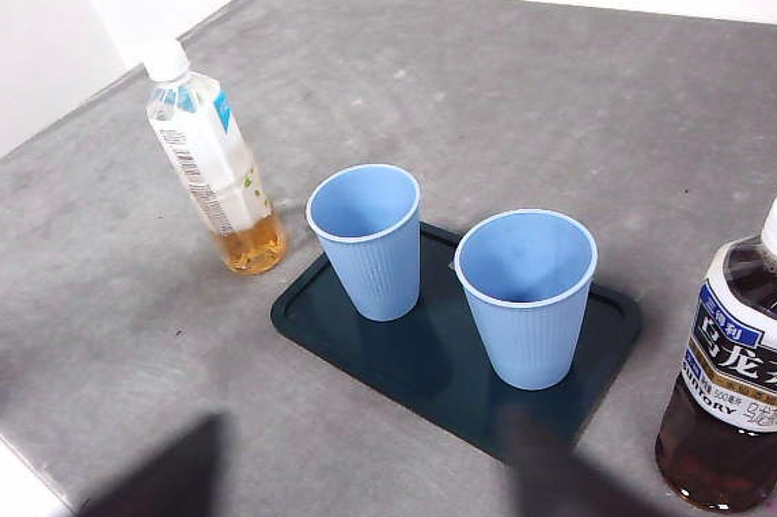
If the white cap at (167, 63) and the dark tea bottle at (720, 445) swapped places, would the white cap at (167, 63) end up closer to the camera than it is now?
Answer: Yes
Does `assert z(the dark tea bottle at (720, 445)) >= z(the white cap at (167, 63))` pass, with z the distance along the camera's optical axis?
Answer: No
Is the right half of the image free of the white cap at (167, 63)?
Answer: Yes
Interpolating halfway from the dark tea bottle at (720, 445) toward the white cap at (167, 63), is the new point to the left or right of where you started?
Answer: Left
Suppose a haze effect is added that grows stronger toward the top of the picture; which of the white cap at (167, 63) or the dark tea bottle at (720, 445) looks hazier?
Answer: The white cap
